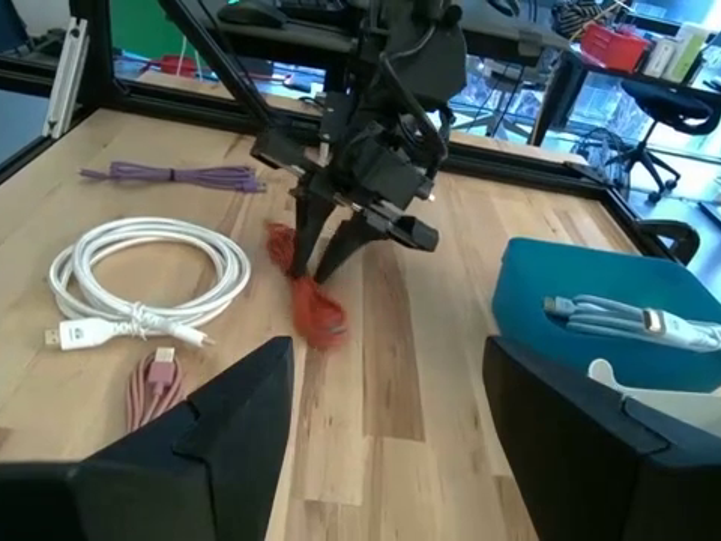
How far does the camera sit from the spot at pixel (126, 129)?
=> 60.0 cm
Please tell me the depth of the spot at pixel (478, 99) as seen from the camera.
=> 329.1 cm
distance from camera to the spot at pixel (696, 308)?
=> 43.5 cm
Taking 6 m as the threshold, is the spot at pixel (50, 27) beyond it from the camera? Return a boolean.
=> false
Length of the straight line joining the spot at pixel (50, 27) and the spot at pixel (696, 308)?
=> 347.3 cm
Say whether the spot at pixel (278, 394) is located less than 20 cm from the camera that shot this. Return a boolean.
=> true
